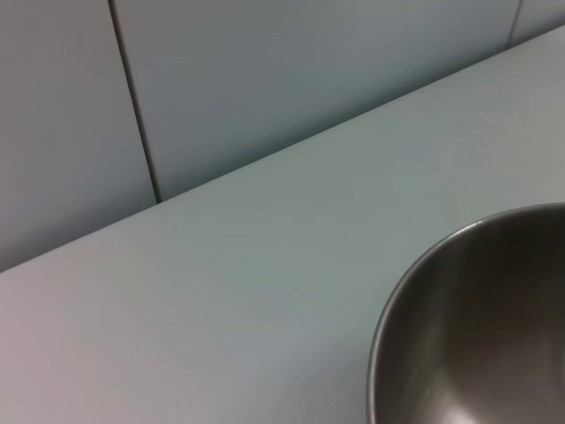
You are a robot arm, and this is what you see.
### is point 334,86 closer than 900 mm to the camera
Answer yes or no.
Yes

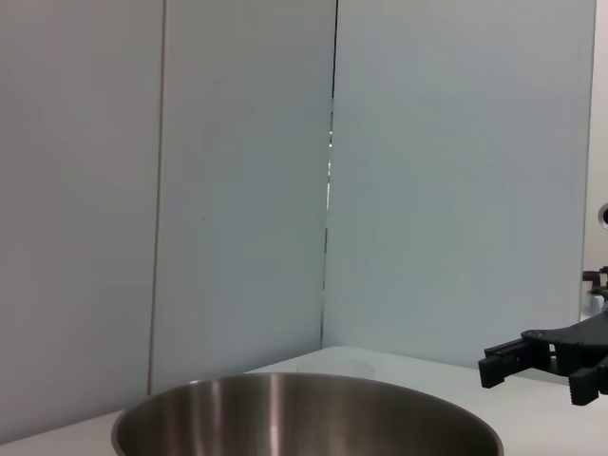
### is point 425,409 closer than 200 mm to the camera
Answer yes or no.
No

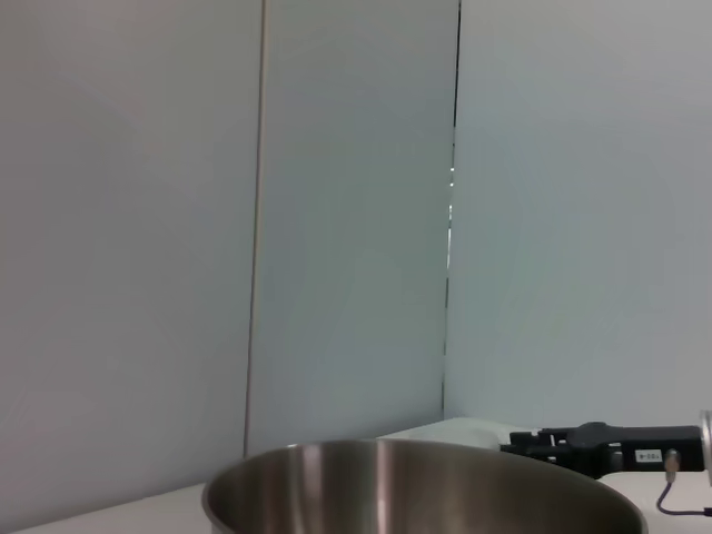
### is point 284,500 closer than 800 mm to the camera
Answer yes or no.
Yes

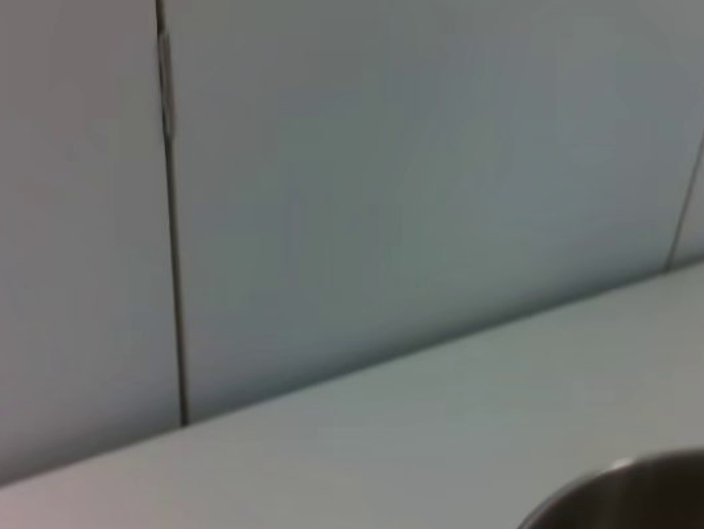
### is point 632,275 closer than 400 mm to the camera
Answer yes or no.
No

